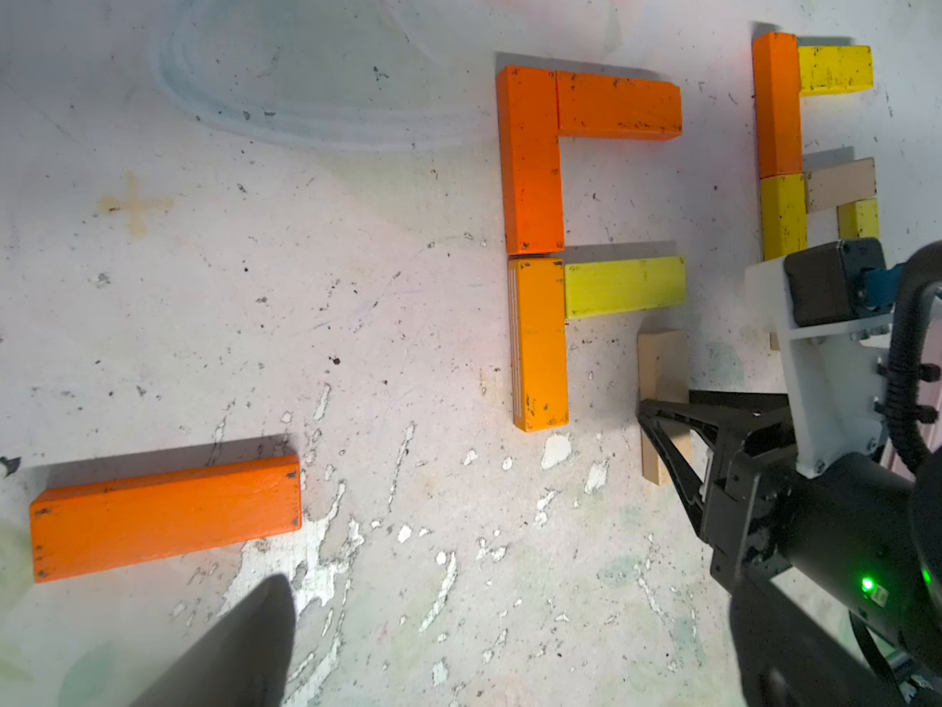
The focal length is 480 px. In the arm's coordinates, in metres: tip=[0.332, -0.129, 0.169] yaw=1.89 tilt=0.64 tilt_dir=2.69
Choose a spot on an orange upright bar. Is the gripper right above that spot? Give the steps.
Orange upright bar: at (531, 158)
Spot straight below the gripper: (363, 410)
Error right in the image: about 0.082 m
Error up in the image: about 0.118 m
Image right, in the arm's axes = (cos(yaw), sin(yaw)) = (cos(1.89), sin(1.89)) = (-0.314, 0.949)
Image up, in the arm's axes = (-sin(yaw), cos(yaw)) = (-0.949, -0.314)
Move = error right * image right + error up * image up = 0.082 * (-0.314, 0.949) + 0.118 * (-0.949, -0.314) = (-0.138, 0.041) m
New position = tip + move = (0.332, -0.129) + (-0.138, 0.041) = (0.194, -0.088) m
Length of the move = sqrt((-0.138)^2 + 0.041^2) = 0.144 m
Lined up (within 0.02 m)? 0.144 >= 0.02, so no
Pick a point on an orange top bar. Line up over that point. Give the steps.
Orange top bar: at (619, 106)
Spot straight below the gripper: (363, 410)
Error right in the image: about 0.137 m
Error up in the image: about 0.152 m
Image right, in the arm's axes = (cos(yaw), sin(yaw)) = (cos(1.89), sin(1.89)) = (-0.314, 0.949)
Image up, in the arm's axes = (-sin(yaw), cos(yaw)) = (-0.949, -0.314)
Move = error right * image right + error up * image up = 0.137 * (-0.314, 0.949) + 0.152 * (-0.949, -0.314) = (-0.187, 0.082) m
New position = tip + move = (0.332, -0.129) + (-0.187, 0.082) = (0.145, -0.047) m
Length of the move = sqrt((-0.187)^2 + 0.082^2) = 0.204 m
Lined up to begin with (within 0.02 m)? 0.204 >= 0.02, so no
